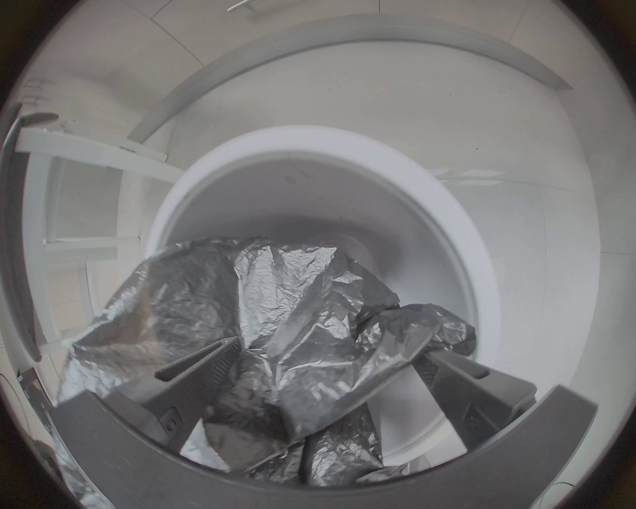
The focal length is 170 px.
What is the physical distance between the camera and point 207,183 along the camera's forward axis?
0.267 ft

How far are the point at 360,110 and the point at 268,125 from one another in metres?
0.207

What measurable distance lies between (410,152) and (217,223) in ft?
1.100

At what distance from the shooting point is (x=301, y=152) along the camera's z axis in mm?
69

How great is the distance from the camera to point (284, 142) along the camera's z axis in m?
0.068

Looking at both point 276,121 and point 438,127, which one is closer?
point 438,127

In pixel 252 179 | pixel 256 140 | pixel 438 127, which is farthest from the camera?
pixel 438 127

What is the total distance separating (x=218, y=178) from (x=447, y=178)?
14.08 inches

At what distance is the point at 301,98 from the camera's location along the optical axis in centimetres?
30.9

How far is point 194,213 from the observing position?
96mm

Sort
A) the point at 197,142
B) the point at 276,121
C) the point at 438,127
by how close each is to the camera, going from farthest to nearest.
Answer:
the point at 197,142
the point at 276,121
the point at 438,127

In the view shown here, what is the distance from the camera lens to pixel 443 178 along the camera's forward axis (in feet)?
0.848

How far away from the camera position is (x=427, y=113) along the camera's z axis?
0.251 metres

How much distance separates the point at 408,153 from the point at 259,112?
1.171 feet

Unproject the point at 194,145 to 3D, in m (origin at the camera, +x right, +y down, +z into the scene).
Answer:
(-0.368, -0.324, 0.388)

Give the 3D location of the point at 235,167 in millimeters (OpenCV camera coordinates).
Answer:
(-43, -45, 78)

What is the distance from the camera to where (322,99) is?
299 millimetres

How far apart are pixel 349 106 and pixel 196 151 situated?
0.433m

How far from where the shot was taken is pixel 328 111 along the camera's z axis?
0.978 ft

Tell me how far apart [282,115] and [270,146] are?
37.4 centimetres

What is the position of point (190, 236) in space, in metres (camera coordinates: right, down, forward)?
(-0.089, -0.013, 0.103)

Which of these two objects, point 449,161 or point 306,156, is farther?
point 449,161

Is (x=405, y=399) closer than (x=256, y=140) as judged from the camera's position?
No
